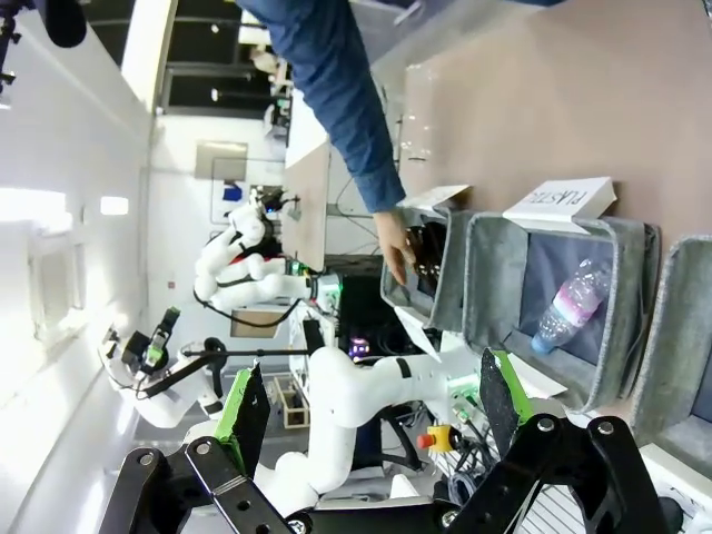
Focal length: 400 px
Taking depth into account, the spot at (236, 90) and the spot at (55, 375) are 4.16m apart.
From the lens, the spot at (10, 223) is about 1.69m away.
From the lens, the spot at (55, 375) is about 2.13m away.
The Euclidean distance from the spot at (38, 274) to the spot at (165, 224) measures 3.09m.
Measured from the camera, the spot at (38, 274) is 2.03m away.
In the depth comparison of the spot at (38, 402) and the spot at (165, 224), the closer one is the spot at (38, 402).
